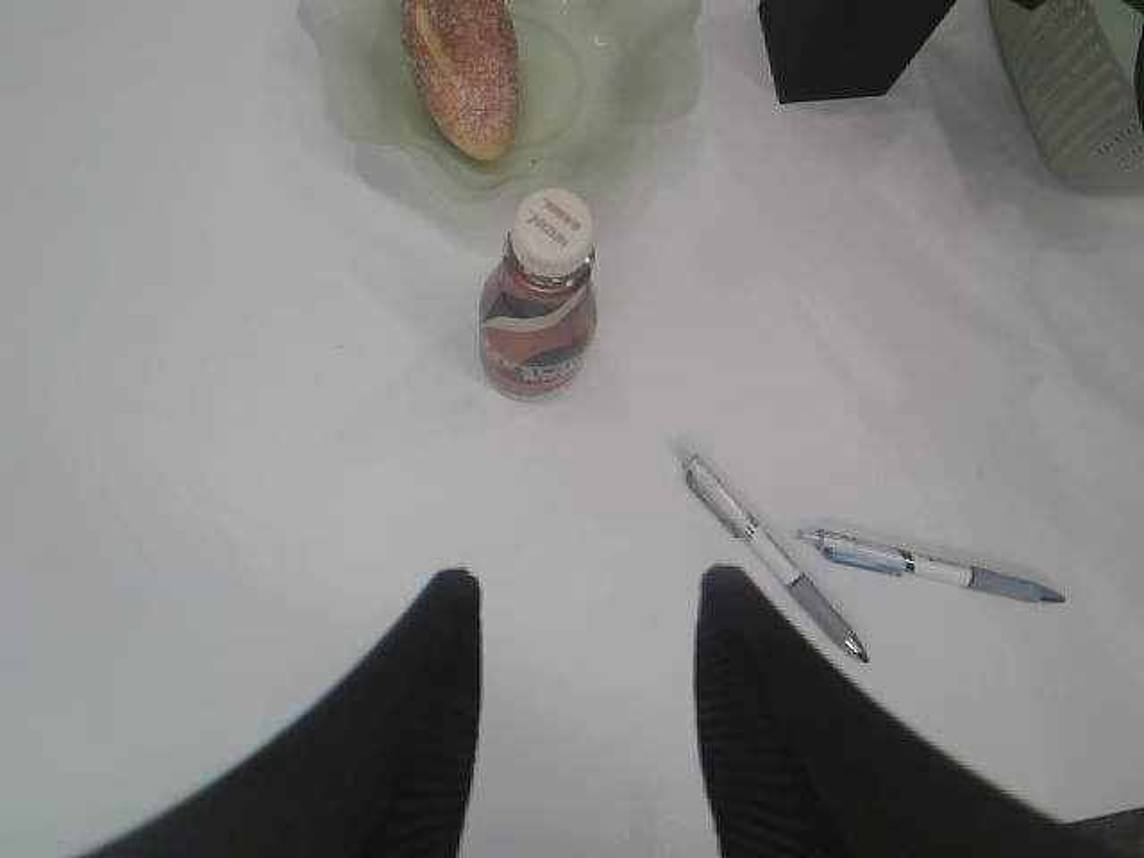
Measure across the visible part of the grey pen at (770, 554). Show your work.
Actual size ~ 13.9 cm
Edge pixels: (685, 461), (867, 660)
Size in the image = sqrt((867 - 685)**2 + (660 - 461)**2) = 270 px
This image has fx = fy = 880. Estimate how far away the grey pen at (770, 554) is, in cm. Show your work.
Distance from the camera = focal length * actual size / size in the image = 880 * 13.9 / 270 = 45.3 cm
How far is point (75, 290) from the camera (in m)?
0.474
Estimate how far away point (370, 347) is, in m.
0.482
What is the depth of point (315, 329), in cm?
48.2
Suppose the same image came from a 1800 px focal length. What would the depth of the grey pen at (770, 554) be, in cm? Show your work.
Distance from the camera = focal length * actual size / size in the image = 1800 * 13.9 / 270 = 92.7 cm
